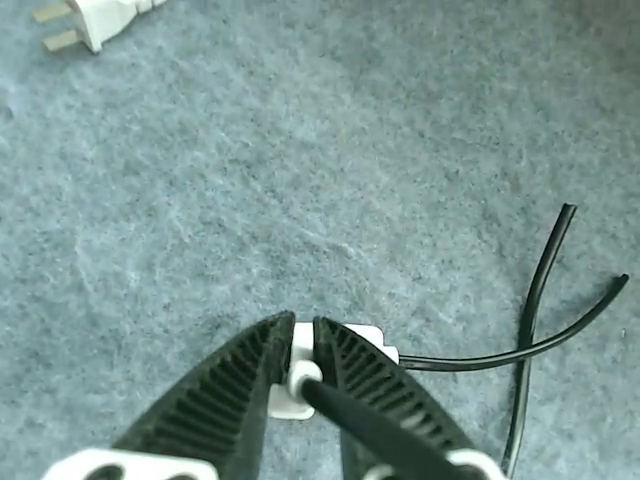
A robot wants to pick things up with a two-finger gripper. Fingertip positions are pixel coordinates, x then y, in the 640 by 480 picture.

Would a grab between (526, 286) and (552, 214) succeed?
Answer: No

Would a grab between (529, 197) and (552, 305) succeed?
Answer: No

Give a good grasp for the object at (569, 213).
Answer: [[518, 253], [559, 264]]

